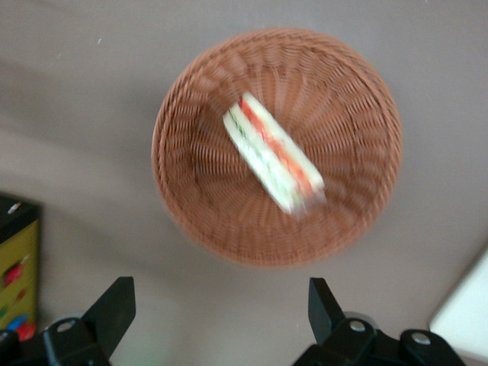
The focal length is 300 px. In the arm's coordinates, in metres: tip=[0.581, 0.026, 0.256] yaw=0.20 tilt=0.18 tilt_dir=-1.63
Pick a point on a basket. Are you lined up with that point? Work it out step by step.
Basket: at (329, 99)
Where the gripper would land: (243, 165)
Error right in the image ~ 0.108 m
Error up in the image ~ 0.083 m
Image right, in the arm's axes = (cos(yaw), sin(yaw)) = (cos(0.20), sin(0.20)) = (0.980, 0.199)
Image up, in the arm's axes = (-sin(yaw), cos(yaw)) = (-0.199, 0.980)
Move = error right * image right + error up * image up = 0.108 * (0.980, 0.199) + 0.083 * (-0.199, 0.980) = (0.089, 0.103) m
New position = tip + move = (0.581, 0.026) + (0.089, 0.103) = (0.670, 0.129) m
Distance to move = sqrt(0.089**2 + 0.103**2) = 0.136 m
Lined up (within 0.02 m)? 0.136 >= 0.02, so no
